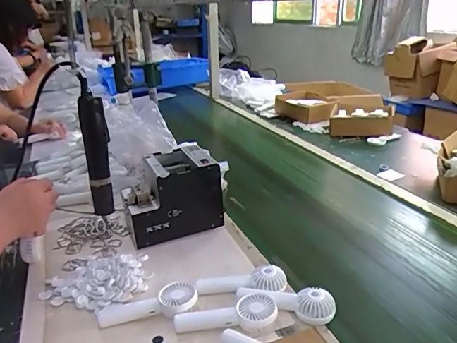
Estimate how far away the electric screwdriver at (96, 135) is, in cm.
65.3
